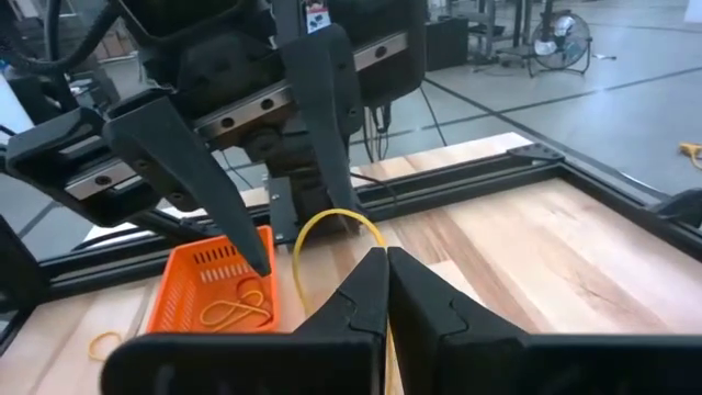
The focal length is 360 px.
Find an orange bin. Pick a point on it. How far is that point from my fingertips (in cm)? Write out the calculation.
Where the fingertips would meet: at (387, 261), depth ≈ 10.9 cm
Orange bin: at (215, 300), depth ≈ 39.9 cm
Ahead = object depth - fingertip depth = 39.9 - 10.9 = 29.0 cm
Right of the fingertips ≈ -16.5 cm
Down from the fingertips ≈ 9.4 cm
Total distance = sqrt(ahead^2 + right^2 + down^2) = sqrt(29.0^2 + (-16.5)^2 + 9.4^2) = 34.7 cm
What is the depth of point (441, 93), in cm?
376.7
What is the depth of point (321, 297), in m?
0.387
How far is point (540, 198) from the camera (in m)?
0.491
